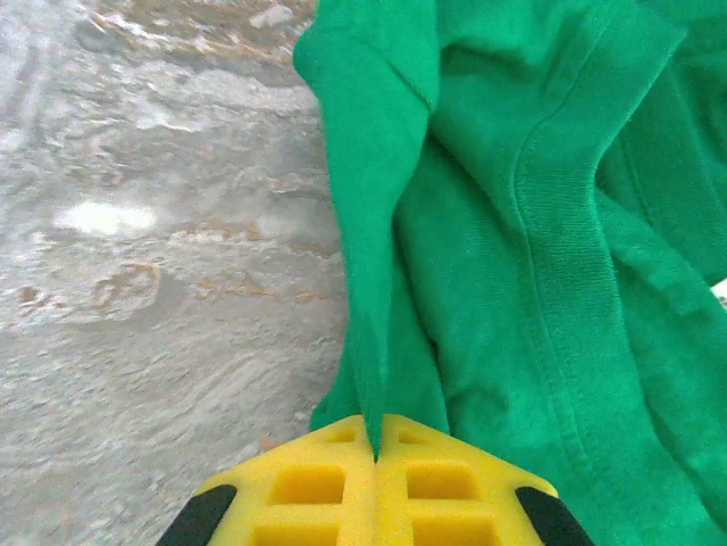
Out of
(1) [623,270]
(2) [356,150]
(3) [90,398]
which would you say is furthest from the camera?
(3) [90,398]

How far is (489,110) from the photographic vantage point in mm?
118

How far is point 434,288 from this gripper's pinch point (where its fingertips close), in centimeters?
4.3

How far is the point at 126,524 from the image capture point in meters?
0.130

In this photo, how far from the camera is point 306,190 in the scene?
0.156m

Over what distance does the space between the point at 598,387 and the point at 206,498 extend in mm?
90

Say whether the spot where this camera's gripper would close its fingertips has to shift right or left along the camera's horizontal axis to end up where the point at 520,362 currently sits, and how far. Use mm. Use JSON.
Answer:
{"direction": "right", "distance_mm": 36}

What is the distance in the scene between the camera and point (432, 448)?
75 mm

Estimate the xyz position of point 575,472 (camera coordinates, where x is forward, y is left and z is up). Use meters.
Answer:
(0.104, -0.049, -0.047)

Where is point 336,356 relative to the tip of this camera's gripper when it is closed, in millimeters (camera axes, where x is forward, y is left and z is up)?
(51, 12, 8)

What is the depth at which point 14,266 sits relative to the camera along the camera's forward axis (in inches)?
5.62

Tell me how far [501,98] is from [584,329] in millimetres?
64

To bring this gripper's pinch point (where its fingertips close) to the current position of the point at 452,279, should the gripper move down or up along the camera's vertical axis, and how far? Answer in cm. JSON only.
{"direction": "up", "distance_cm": 3.4}

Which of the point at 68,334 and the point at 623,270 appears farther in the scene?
the point at 68,334

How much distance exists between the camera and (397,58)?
0.098 meters

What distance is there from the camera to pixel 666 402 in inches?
4.18

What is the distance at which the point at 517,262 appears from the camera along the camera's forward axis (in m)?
0.114

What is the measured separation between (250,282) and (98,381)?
5.5 centimetres

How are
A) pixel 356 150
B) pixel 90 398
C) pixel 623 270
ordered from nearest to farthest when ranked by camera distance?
pixel 356 150 → pixel 623 270 → pixel 90 398

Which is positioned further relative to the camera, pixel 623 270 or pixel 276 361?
pixel 276 361

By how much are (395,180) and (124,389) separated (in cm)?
10.7

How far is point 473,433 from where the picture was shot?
107 mm

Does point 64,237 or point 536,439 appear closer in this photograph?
point 536,439

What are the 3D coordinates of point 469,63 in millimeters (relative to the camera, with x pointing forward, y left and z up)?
(122, -28, 58)

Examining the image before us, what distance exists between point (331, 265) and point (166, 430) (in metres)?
0.072

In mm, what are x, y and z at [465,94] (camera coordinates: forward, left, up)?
(122, -26, 49)
